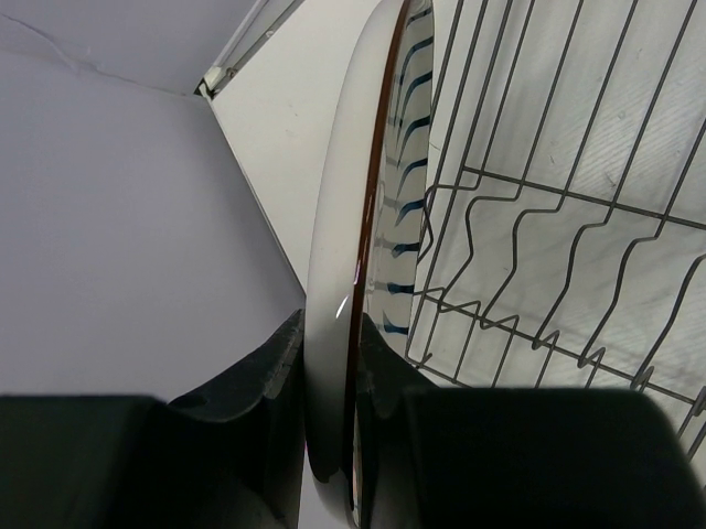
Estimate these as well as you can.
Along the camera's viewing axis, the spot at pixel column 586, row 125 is 297 millimetres out.
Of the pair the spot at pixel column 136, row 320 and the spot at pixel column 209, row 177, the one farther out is the spot at pixel column 209, row 177.
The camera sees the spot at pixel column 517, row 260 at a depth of 335 millimetres.
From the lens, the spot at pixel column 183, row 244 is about 427 millimetres away.
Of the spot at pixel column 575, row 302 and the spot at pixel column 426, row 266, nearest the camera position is the spot at pixel column 575, row 302.
